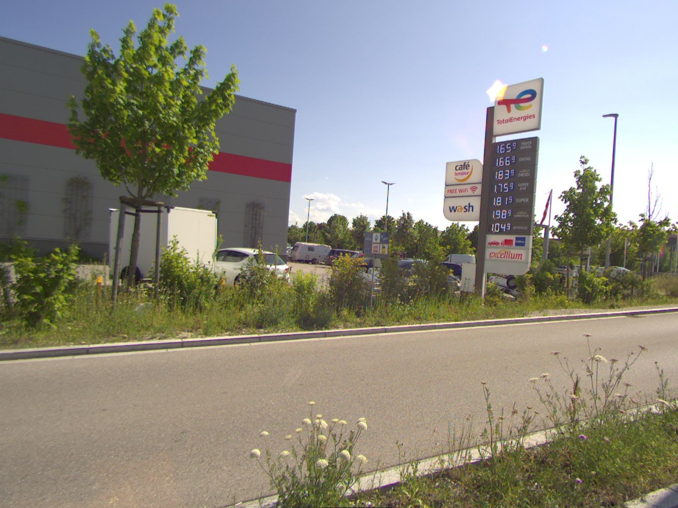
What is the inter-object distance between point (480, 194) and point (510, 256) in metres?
2.03

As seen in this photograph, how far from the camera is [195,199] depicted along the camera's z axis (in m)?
22.1

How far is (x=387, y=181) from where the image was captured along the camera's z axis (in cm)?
3851

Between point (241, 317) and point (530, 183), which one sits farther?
point (530, 183)

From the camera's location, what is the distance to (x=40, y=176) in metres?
19.1

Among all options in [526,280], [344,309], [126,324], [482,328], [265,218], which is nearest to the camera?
[126,324]

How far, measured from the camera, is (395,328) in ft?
23.8

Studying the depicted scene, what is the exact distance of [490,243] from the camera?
12255 mm

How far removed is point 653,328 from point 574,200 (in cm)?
899

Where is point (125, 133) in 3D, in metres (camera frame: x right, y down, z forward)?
(-3.51, -1.90, 7.05)

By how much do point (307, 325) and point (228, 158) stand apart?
17.7 metres

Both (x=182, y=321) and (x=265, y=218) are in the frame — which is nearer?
(x=182, y=321)

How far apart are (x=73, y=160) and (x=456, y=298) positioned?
18435 mm

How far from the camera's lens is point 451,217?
13.2m

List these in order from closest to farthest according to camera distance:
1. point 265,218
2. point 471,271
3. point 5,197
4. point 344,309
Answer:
point 344,309 → point 471,271 → point 5,197 → point 265,218

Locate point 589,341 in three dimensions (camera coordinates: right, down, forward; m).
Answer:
(4.23, 1.42, 6.84)

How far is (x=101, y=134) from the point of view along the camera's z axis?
318 inches

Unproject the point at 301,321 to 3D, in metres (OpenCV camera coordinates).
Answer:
(-0.64, 1.14, 7.32)

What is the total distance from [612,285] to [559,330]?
427 inches

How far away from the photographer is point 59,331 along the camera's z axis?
5.90m

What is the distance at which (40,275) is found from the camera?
21.1 feet

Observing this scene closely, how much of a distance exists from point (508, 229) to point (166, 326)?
9367mm

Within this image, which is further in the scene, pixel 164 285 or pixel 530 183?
pixel 530 183
